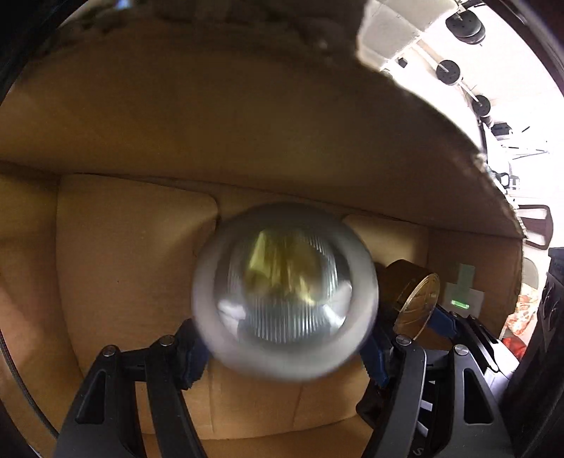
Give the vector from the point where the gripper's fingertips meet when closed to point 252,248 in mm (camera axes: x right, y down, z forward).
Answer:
(-12, -31, -44)

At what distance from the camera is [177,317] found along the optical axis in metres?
0.124

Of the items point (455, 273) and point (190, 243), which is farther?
point (455, 273)

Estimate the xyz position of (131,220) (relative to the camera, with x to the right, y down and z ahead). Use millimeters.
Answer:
(-92, -11, 107)

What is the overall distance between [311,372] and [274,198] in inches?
3.96

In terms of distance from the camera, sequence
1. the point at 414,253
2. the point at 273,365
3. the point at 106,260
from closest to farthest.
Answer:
the point at 273,365 → the point at 106,260 → the point at 414,253

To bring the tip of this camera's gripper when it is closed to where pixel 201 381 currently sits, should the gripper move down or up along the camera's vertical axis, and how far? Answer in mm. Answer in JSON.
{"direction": "down", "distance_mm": 77}

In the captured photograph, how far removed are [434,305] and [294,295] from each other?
0.127 metres

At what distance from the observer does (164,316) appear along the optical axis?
0.121 meters

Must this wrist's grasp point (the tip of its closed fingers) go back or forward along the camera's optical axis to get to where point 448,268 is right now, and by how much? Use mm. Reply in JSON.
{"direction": "forward", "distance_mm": 31}

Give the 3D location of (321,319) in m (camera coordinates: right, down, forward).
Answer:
(0.014, 0.030, 0.076)

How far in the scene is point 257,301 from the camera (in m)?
0.079

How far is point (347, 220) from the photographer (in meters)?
0.149

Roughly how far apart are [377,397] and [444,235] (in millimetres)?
172

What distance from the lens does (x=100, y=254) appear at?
0.102m

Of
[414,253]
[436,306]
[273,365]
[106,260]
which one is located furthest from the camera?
[414,253]

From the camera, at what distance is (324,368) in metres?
0.070

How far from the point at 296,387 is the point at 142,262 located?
0.536 feet

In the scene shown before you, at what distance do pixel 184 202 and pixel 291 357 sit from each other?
0.101m

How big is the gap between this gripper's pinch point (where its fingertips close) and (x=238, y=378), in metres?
0.086

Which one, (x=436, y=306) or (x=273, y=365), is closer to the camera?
(x=273, y=365)

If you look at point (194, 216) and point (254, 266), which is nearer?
point (254, 266)

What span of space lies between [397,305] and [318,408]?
0.153 meters

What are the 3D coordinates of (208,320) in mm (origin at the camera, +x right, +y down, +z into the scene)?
(-29, 32, 76)

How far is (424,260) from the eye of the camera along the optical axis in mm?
187

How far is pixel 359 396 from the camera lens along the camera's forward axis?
0.633 feet

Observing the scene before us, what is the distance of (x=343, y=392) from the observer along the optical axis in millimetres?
183
